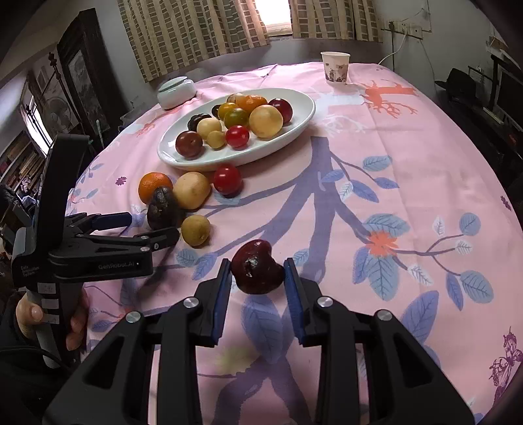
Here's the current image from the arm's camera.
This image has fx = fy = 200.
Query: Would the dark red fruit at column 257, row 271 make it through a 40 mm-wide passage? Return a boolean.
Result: True
